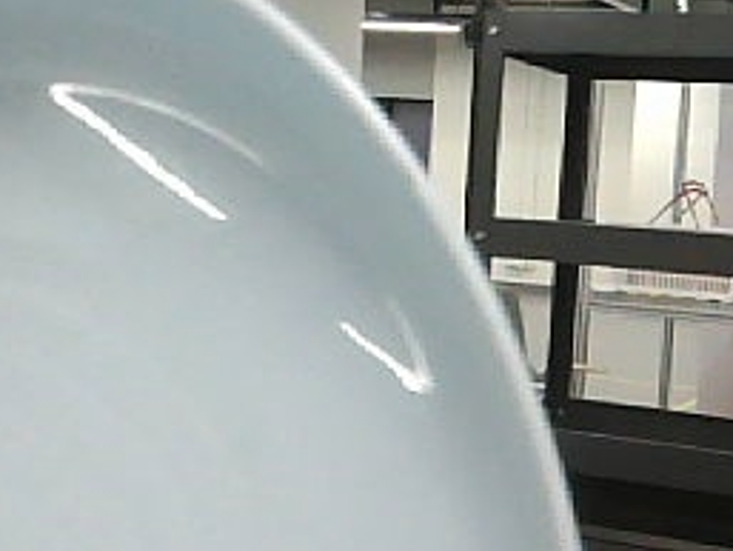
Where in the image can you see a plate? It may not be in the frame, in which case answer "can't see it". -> [44, 509]
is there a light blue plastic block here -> No.
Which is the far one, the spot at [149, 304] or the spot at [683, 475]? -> The spot at [683, 475].
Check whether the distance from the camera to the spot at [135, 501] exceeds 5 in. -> Yes.
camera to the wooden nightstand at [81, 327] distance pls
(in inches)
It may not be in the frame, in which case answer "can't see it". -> can't see it
